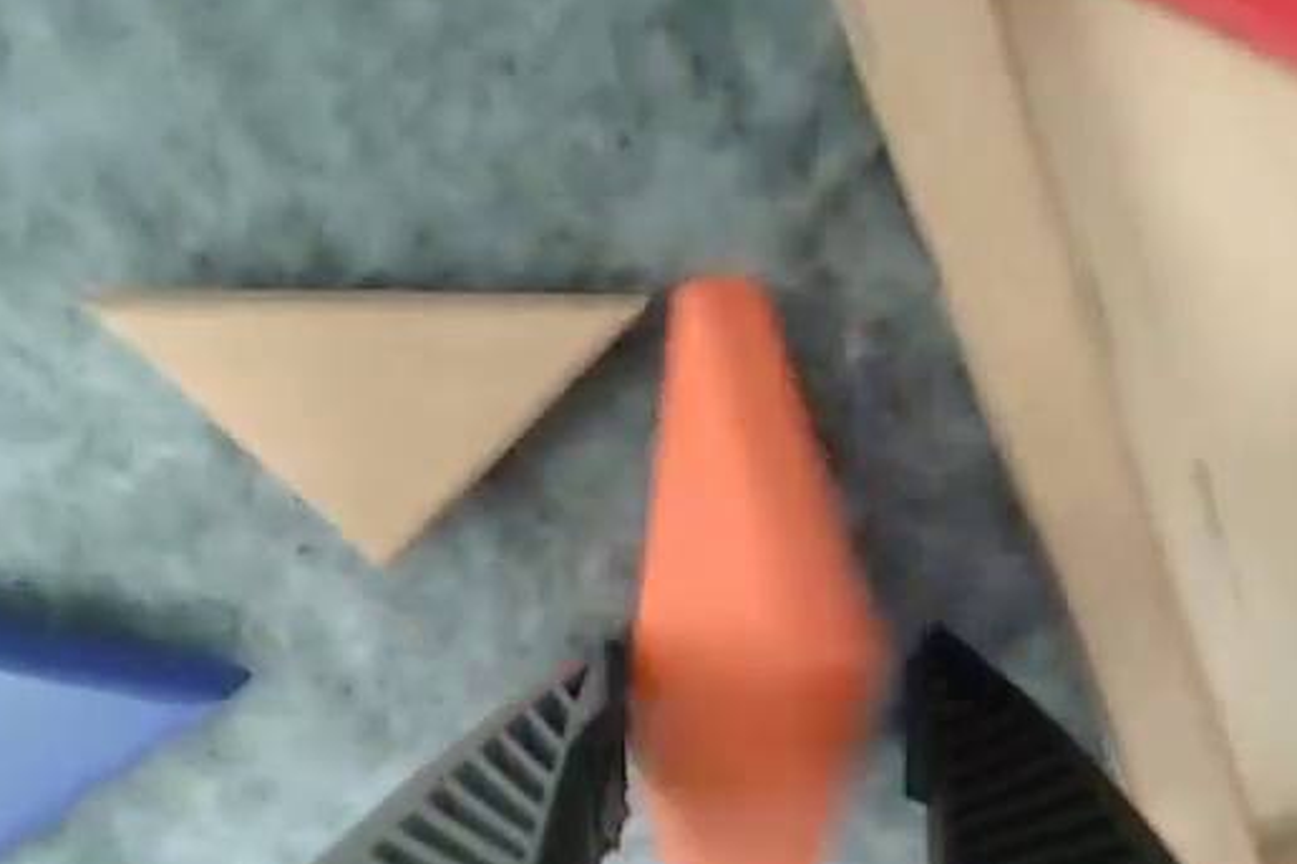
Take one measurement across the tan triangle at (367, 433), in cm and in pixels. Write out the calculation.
Actual size: about 2.4 cm
Opposite edges: (367, 293), (367, 557)
Size in pixels = 557 - 293 = 264 px
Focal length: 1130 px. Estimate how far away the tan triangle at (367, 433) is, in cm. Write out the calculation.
Depth = focal length * actual size / size in pixels = 1130 * 2.4 / 264 = 10.3 cm
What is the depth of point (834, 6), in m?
0.096
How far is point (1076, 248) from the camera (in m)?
0.100
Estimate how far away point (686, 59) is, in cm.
9.7
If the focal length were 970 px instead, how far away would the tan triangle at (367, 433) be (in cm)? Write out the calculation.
Depth = focal length * actual size / size in pixels = 970 * 2.4 / 264 = 8.8 cm
